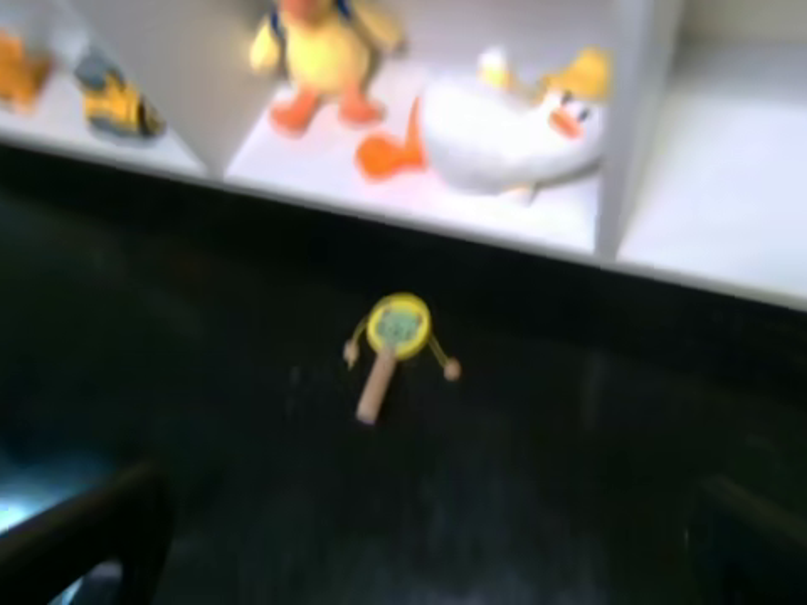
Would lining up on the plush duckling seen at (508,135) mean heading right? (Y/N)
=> Y
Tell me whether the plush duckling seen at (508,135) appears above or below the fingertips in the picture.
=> The plush duckling seen at (508,135) appears above the fingertips in the picture.
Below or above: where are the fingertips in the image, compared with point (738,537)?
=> The fingertips appear above point (738,537) in the image.
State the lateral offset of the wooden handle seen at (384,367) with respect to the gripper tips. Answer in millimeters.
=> 58 mm to the left, approximately.
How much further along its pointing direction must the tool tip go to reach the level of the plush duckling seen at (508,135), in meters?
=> Estimated 0.26 m.
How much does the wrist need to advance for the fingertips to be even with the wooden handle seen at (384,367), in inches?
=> Around 10 in to go.
